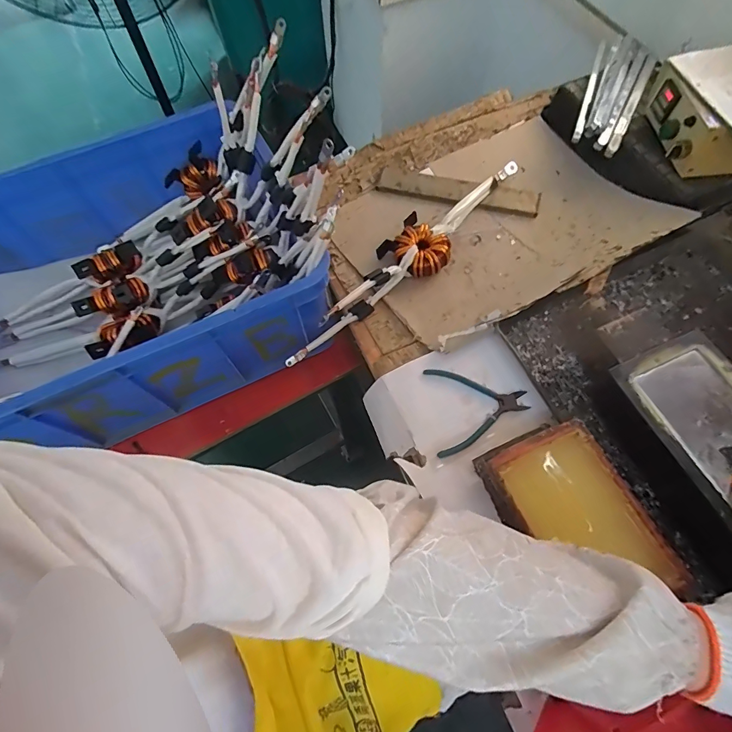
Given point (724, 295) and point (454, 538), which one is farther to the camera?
point (724, 295)

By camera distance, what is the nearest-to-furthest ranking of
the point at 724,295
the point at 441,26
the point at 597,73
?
1. the point at 724,295
2. the point at 597,73
3. the point at 441,26

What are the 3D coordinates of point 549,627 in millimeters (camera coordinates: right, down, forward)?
(117, 166, 258)

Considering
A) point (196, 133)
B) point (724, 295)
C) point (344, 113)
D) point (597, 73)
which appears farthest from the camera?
point (344, 113)

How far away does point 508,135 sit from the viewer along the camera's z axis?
2.762ft

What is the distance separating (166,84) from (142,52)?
31.9cm

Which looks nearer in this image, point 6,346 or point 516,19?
point 6,346

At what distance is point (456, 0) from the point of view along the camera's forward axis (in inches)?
44.99

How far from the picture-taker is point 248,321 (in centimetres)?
54.4

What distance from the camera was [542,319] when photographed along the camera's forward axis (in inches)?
24.95

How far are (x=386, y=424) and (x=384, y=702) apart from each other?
31.3 cm

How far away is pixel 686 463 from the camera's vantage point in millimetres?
461

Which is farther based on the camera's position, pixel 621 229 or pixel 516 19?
pixel 516 19

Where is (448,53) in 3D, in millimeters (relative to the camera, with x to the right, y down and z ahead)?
(258, -978, 1267)

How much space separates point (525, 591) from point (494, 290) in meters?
0.518

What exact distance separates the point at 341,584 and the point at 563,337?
53.7 cm

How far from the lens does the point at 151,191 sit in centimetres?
77.5

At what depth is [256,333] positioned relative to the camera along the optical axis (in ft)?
1.981

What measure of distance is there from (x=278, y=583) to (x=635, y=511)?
1.428 ft

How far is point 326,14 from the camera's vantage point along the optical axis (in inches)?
56.89

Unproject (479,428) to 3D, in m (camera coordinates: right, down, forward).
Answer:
(0.156, 0.086, 0.561)

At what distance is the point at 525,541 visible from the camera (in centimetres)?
29.4

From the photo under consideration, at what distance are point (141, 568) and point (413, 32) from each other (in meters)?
1.494
